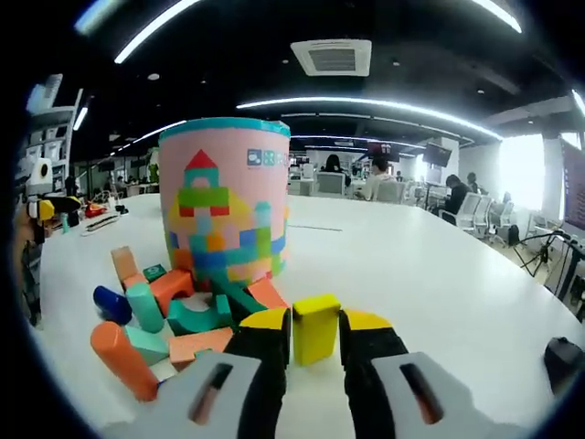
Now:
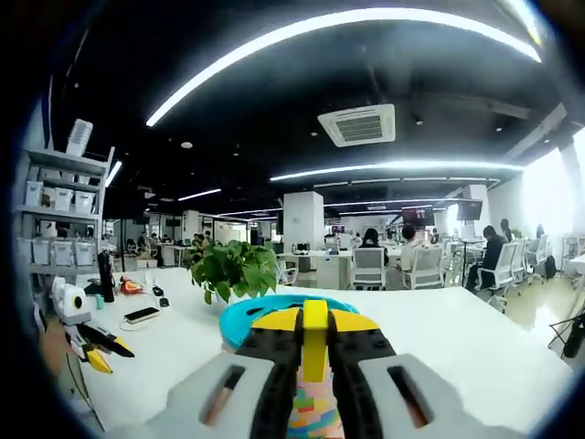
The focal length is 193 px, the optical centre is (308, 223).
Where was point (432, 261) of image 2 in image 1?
[394, 193]
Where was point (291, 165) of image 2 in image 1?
[259, 92]
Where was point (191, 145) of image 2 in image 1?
[158, 77]
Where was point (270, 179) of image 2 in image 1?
[236, 107]
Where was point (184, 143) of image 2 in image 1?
[151, 75]
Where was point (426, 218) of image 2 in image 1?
[391, 154]
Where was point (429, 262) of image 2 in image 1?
[390, 195]
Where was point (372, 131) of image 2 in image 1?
[345, 63]
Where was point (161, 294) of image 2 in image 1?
[122, 207]
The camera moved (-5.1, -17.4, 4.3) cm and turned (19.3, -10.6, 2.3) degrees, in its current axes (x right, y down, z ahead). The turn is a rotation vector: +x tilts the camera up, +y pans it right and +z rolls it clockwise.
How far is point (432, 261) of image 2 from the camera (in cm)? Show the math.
In image 1: (394, 193)
Lens distortion: too large to triangulate
Estimated depth ≈ 209.9 cm
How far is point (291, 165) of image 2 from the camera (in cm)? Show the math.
In image 1: (259, 92)
Lens distortion: too large to triangulate
Estimated depth ≈ 395.0 cm
